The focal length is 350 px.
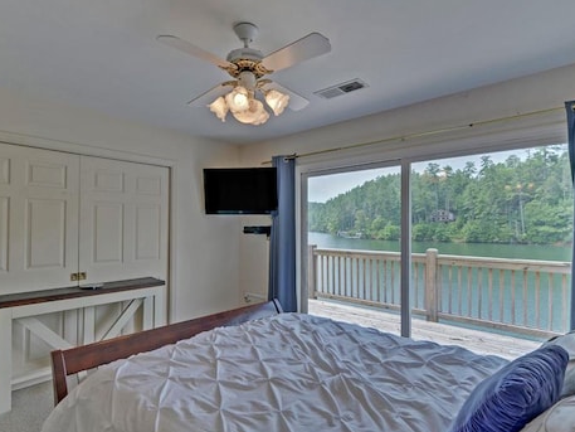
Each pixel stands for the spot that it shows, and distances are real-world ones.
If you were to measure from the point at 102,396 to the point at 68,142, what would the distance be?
8.02ft

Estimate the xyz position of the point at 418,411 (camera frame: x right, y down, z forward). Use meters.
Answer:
(0.46, 0.69, 1.27)

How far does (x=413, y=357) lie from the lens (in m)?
1.77

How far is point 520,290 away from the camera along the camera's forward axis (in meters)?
2.84

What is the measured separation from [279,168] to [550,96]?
239 centimetres

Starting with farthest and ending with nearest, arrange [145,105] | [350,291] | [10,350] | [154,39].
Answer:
[350,291] > [145,105] > [10,350] > [154,39]

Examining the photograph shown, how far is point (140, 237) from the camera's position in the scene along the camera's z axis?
3.58 meters

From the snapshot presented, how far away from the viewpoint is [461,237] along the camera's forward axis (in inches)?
118

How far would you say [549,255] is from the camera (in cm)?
263

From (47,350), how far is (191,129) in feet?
8.17

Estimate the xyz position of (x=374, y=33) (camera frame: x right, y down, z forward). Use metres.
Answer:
(0.47, -1.00, 1.97)

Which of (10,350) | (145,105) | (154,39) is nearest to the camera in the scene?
(154,39)

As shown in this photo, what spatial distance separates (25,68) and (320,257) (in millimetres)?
3166

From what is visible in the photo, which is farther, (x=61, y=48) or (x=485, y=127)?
(x=485, y=127)

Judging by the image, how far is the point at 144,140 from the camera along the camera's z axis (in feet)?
11.7

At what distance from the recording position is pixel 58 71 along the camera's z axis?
2345 mm

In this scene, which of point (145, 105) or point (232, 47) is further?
point (145, 105)

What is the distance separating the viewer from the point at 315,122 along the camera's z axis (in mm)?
3621

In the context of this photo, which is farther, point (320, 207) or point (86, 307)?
point (320, 207)

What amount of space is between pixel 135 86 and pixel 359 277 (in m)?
2.80

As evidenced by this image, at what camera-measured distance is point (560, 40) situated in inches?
82.5

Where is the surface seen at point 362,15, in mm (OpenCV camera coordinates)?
(374, -1003, 1800)

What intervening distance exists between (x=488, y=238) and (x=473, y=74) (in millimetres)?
1246
